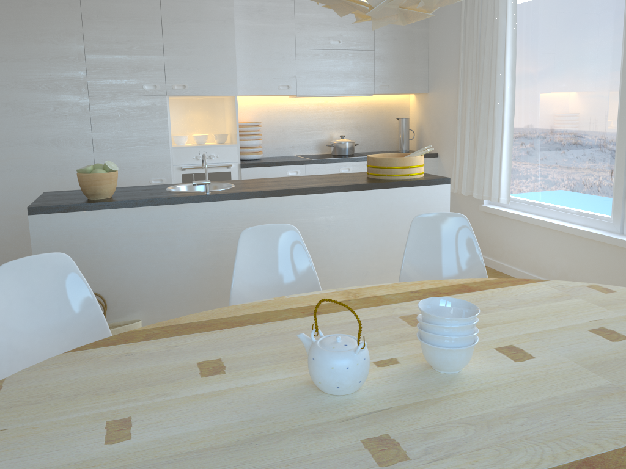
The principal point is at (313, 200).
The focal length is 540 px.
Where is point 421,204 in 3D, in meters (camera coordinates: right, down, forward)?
(0.68, 0.02, 3.37)

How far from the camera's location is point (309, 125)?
5560 millimetres

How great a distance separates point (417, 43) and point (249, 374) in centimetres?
467

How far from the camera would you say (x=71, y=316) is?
196cm

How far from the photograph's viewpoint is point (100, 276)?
281cm

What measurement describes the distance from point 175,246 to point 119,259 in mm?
292

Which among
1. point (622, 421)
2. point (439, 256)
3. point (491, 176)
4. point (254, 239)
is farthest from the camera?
point (491, 176)

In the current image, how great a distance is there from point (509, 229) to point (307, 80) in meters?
2.25

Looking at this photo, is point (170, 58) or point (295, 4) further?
point (295, 4)

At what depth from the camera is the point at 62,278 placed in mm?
1963

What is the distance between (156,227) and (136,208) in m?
0.15

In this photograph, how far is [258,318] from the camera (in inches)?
68.1

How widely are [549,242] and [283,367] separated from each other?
3245mm

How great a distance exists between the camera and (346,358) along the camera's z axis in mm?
1216

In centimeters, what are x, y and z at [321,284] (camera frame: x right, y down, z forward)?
(5, 50, 323)

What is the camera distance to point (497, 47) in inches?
170

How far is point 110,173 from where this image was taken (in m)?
2.84

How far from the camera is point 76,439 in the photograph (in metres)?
1.10

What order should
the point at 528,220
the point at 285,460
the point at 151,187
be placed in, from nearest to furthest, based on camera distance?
the point at 285,460, the point at 151,187, the point at 528,220

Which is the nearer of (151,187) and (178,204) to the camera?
(178,204)

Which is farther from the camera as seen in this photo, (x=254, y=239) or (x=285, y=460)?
(x=254, y=239)

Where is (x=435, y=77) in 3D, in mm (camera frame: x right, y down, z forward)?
(1215, -1222, 5363)

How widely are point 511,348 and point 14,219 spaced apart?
13.2 ft
